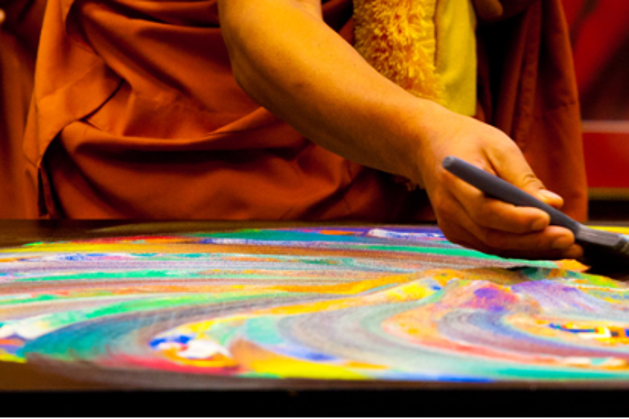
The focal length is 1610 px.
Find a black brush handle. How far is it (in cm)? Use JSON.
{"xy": [504, 191], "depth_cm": 111.9}
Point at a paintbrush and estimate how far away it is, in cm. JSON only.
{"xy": [587, 238], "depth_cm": 113.5}
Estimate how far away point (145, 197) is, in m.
1.456
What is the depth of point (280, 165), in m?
1.462
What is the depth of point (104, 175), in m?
1.454
